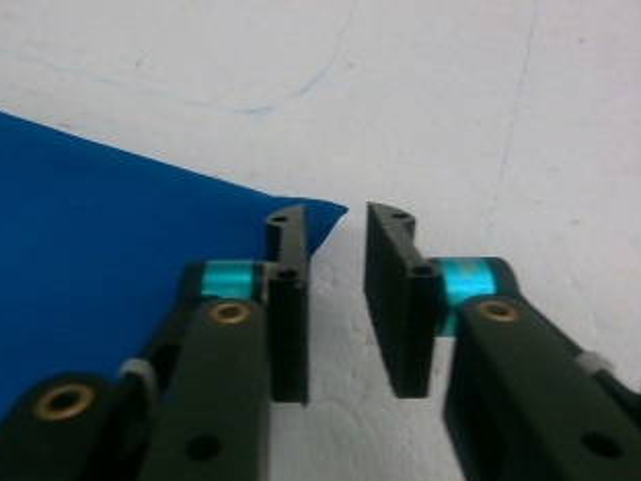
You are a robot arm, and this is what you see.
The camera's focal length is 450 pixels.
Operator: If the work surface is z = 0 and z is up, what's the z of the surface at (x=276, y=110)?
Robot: 0.0 inches
